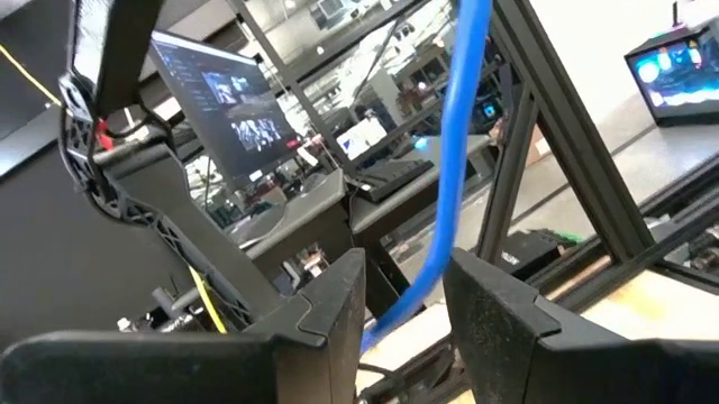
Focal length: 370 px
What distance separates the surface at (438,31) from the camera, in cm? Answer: 300.7cm
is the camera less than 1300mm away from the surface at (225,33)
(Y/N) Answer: N
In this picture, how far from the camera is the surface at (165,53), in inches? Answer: 28.7in
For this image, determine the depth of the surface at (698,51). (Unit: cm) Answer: 166.4cm
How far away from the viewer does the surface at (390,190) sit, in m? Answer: 0.785m
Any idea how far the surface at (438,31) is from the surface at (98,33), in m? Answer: 3.150m
